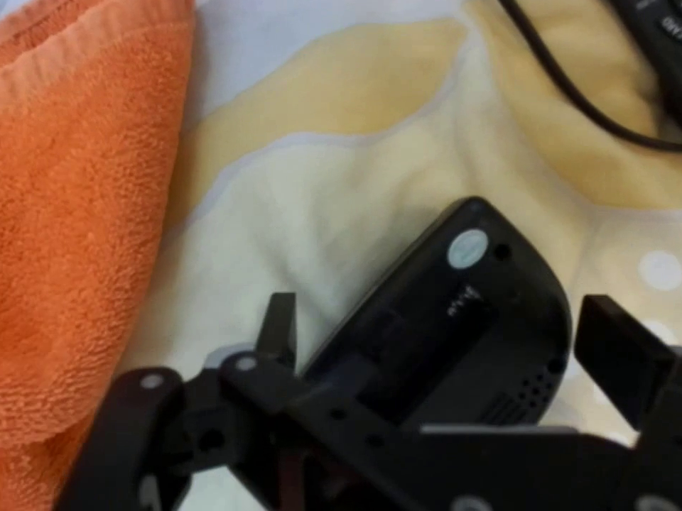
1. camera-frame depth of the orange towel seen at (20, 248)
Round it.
It's 6 inches away.
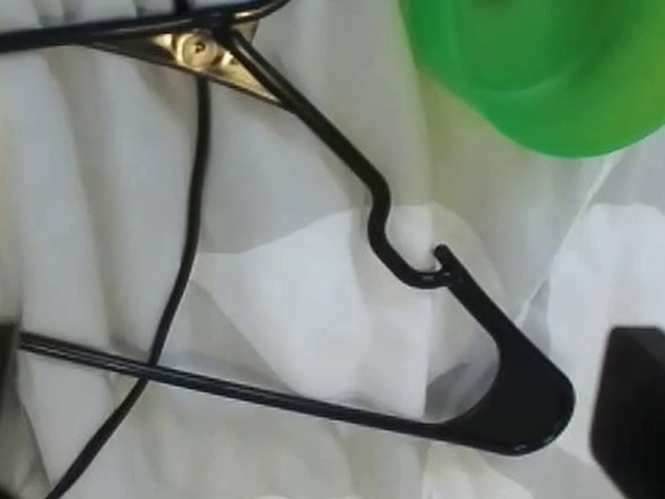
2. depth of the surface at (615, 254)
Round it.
It's 19 inches away.
